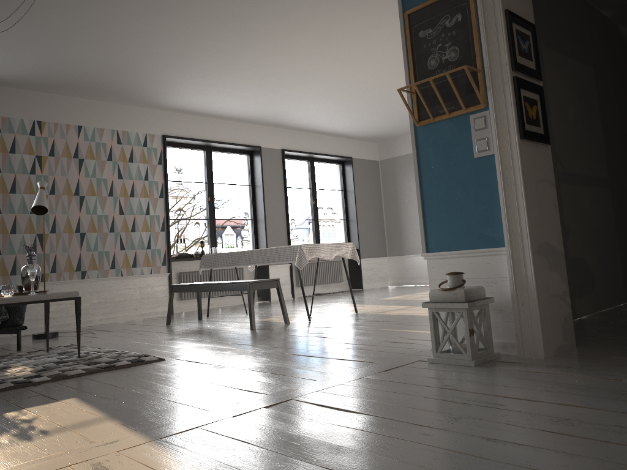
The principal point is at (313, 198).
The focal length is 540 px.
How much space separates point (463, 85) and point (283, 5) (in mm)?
2450

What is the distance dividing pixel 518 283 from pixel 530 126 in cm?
89

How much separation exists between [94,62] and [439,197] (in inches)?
177

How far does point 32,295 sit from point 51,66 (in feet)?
10.8

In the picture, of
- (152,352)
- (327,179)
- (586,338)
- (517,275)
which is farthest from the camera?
(327,179)

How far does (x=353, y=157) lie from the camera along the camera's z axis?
10917 millimetres

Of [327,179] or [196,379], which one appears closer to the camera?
[196,379]

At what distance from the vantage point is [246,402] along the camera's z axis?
2.39 meters

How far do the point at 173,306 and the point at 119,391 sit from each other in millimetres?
5420

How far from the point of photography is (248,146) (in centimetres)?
906

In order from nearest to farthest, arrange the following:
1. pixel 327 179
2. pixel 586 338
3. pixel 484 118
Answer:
pixel 484 118 < pixel 586 338 < pixel 327 179

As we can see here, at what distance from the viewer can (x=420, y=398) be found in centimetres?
225

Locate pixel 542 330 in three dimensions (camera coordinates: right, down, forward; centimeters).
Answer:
(120, 70, 285)

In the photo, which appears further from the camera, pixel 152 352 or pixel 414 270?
pixel 414 270

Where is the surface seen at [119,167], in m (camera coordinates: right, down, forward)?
(-2.68, -0.42, 7.50)

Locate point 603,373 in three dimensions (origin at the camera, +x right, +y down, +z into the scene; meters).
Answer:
(1.29, 0.78, 2.42)

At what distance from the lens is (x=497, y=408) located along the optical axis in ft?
6.64

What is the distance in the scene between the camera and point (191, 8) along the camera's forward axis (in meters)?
5.00

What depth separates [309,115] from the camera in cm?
892

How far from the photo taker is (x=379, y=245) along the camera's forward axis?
1109cm

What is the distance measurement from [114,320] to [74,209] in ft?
5.07

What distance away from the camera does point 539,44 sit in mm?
4481
